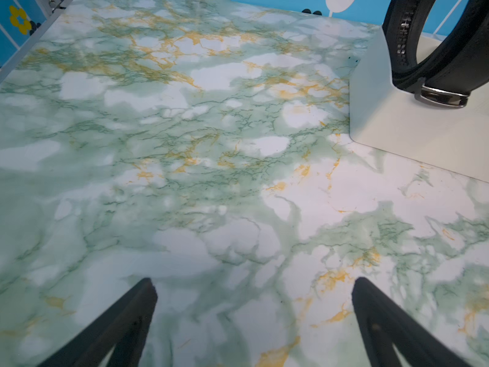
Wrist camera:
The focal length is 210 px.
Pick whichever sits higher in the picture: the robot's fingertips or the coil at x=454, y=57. In the picture, the coil at x=454, y=57 appears higher than the robot's fingertips.
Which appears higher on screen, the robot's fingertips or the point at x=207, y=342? In the photo, the robot's fingertips appear higher than the point at x=207, y=342.
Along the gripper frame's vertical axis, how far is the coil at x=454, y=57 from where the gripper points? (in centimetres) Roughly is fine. Move the gripper 9 centimetres up.
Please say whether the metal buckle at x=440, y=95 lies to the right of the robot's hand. yep
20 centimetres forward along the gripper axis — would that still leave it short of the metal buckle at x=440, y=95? nope
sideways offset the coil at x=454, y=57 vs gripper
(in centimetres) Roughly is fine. Around 15 centimetres to the right.
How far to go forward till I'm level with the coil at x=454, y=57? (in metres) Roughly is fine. 0.11 metres.
